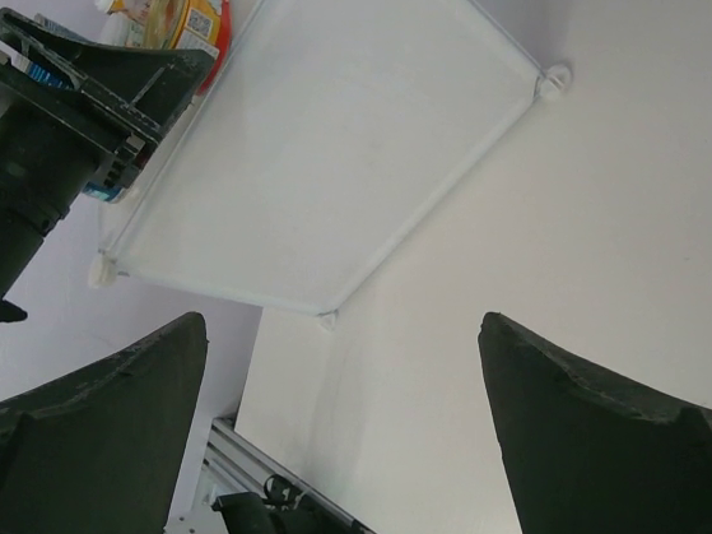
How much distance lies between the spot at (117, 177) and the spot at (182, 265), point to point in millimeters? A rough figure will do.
216
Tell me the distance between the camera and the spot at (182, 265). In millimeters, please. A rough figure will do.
521
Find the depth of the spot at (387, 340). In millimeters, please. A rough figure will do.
613
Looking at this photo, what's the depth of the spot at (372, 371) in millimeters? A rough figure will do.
620
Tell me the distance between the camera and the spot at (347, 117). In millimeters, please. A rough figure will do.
461
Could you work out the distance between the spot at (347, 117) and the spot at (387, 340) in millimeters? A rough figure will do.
279
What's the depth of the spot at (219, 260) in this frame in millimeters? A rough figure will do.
536
